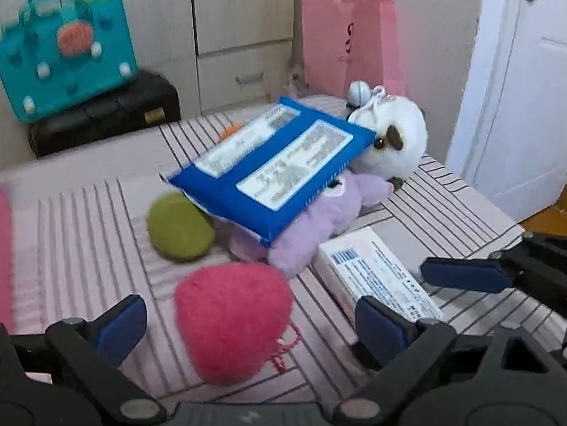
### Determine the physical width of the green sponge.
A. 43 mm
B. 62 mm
A. 43 mm

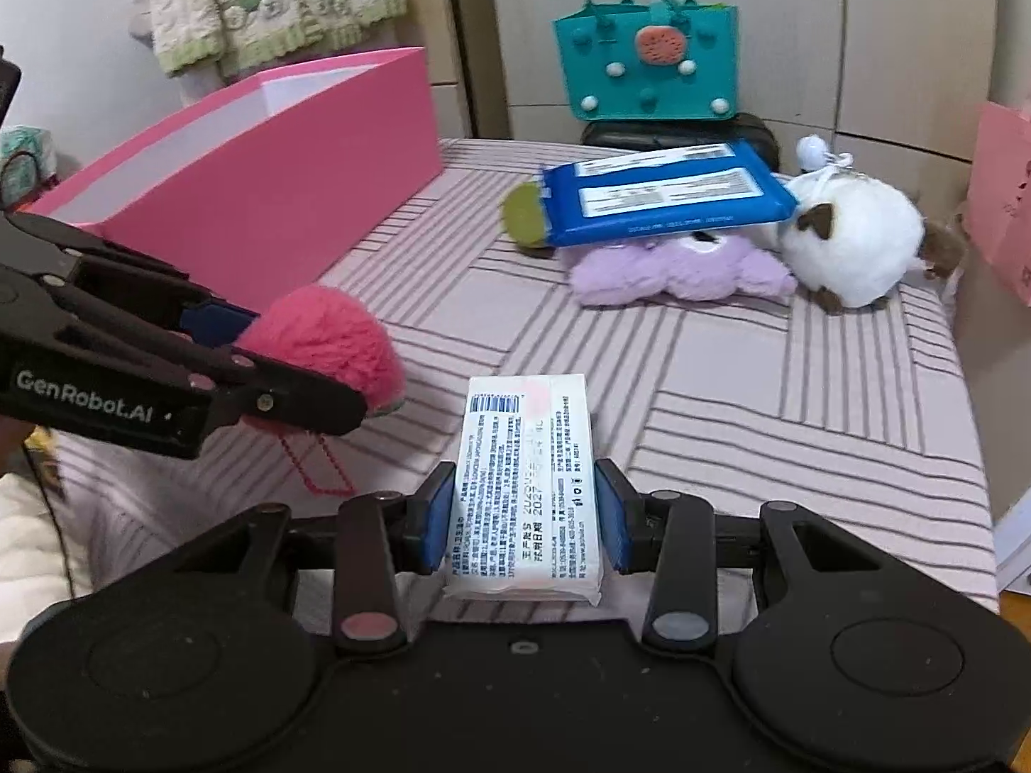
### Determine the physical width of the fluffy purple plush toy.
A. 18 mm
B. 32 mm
B. 32 mm

